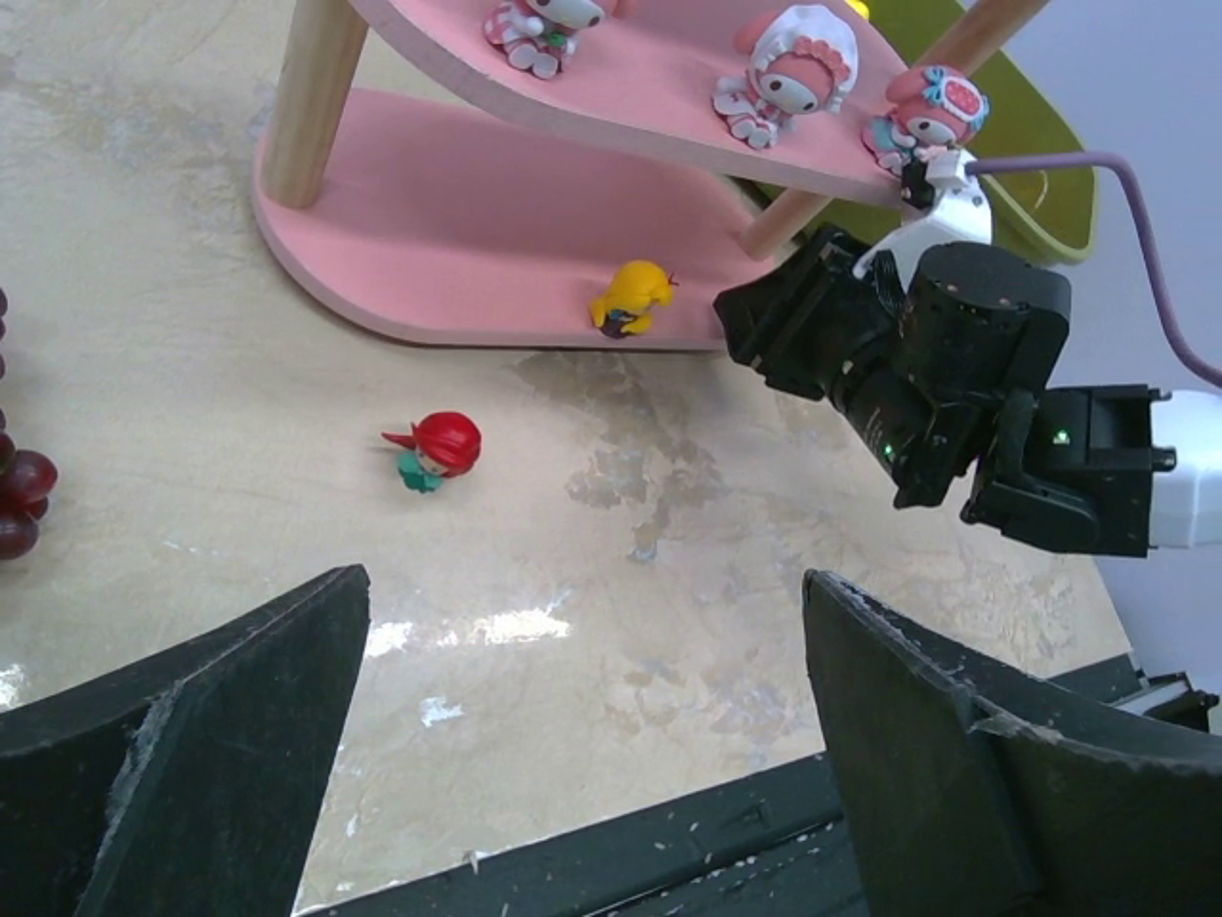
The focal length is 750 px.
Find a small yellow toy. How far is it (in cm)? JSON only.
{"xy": [638, 287], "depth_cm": 44.8}
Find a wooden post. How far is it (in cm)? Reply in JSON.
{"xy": [329, 33], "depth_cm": 31.2}
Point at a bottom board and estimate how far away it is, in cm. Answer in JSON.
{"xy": [461, 228], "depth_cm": 45.6}
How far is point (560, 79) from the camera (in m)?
0.297
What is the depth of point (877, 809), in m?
0.108
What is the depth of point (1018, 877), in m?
0.071
